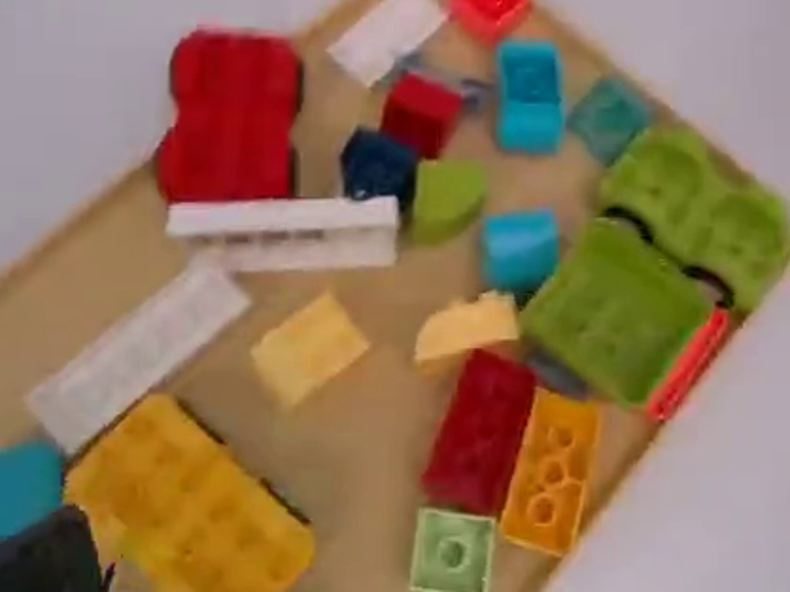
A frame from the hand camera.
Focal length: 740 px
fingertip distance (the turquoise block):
10.3 inches.
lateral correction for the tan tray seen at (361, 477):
1.6 inches left.
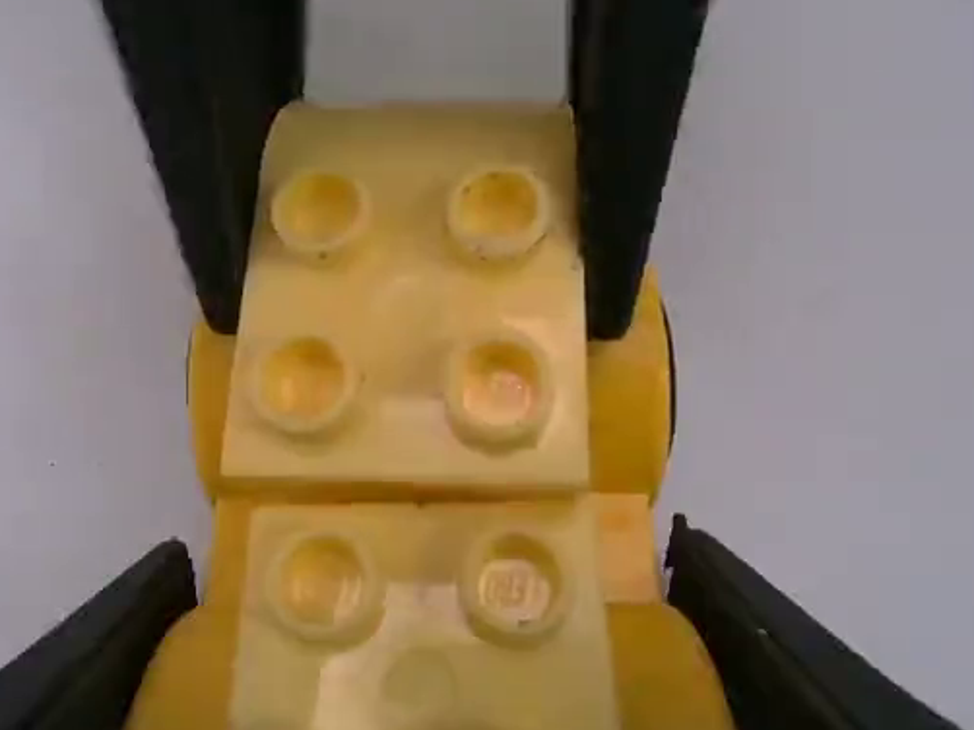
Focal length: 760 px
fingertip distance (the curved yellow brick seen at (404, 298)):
1.7 inches.
